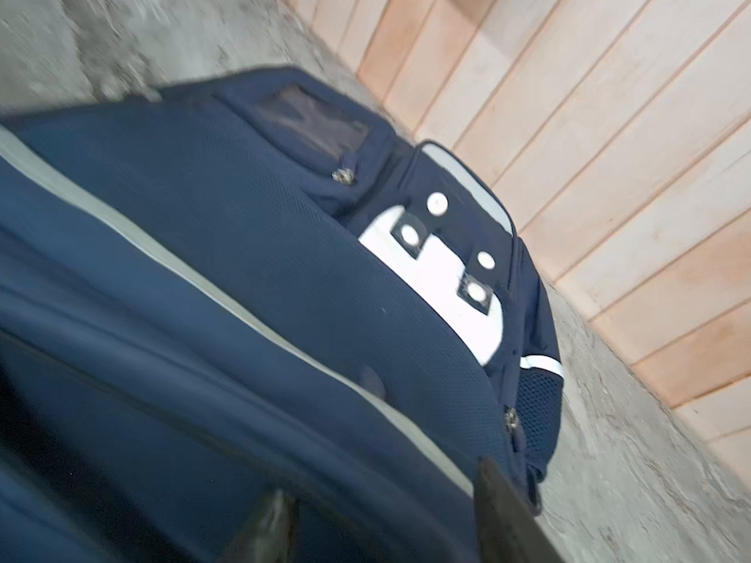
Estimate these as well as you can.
Along the gripper's pointing direction, would the bag seen at (192,297) lie beyond a 1.1 in advance? Answer yes or no.

yes

Relative to my fingertips, how far to the side is the bag seen at (192,297)? In inches, please.

2.3 in to the left

up or down, gripper frame, gripper line to the bag seen at (192,297), how far
In inches, please.

0.9 in up

